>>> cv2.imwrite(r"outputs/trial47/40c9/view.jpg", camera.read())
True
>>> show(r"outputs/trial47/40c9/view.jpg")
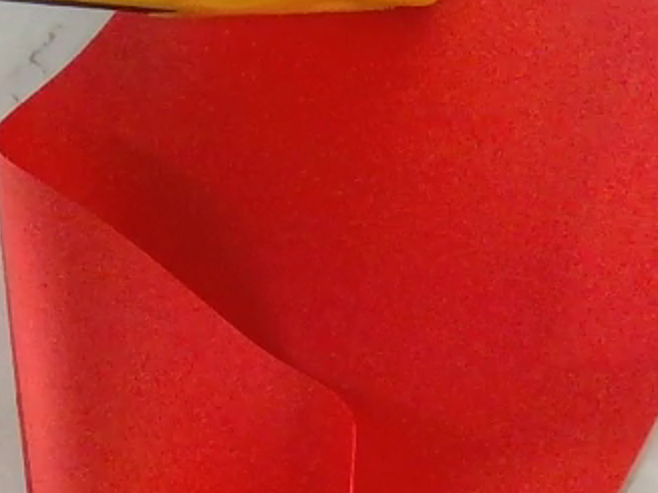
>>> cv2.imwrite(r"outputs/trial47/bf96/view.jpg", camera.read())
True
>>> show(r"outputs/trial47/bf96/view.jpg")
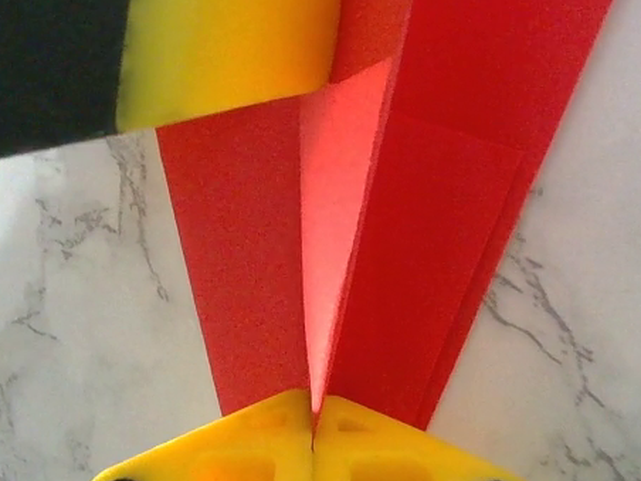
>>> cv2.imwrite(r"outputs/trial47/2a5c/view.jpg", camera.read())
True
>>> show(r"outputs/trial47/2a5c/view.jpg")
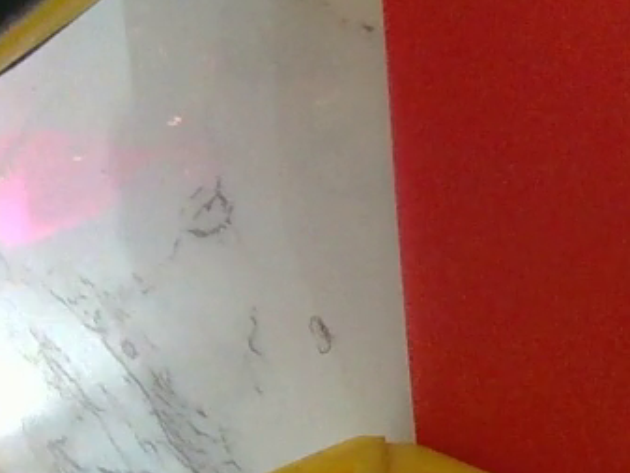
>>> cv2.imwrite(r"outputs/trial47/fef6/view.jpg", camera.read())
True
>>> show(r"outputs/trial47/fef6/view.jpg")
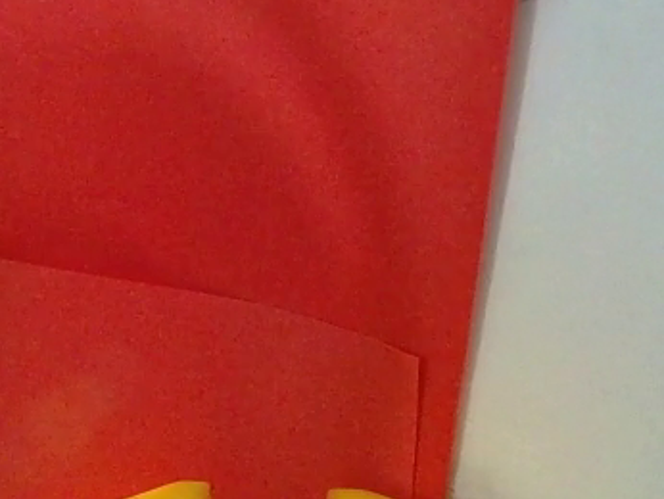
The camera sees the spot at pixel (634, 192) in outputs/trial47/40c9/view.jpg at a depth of 10.1 centimetres.
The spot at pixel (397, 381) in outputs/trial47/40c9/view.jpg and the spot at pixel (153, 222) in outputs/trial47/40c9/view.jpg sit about 4.1 centimetres from each other.
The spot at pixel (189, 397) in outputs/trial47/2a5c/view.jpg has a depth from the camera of 13.1 centimetres.
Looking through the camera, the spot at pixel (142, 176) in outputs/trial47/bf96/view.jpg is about 12.4 centimetres away.
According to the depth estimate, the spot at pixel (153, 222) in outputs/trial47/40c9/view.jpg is 11.3 centimetres from the camera.
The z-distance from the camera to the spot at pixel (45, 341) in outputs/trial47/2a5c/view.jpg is 17.5 centimetres.
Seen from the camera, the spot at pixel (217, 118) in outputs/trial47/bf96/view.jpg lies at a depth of 11.3 centimetres.
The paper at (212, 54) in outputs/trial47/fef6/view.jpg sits 9.6 centimetres from the camera.
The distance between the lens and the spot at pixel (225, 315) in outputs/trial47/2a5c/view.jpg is 11.6 centimetres.
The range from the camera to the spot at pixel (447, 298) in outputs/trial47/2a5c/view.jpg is 7.7 centimetres.
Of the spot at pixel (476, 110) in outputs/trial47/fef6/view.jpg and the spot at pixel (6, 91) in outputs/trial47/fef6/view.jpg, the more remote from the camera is the spot at pixel (6, 91) in outputs/trial47/fef6/view.jpg.
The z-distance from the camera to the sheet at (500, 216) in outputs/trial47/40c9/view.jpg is 10.3 centimetres.
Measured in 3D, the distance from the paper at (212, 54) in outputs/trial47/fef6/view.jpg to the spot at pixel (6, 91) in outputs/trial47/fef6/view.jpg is 4.1 centimetres.
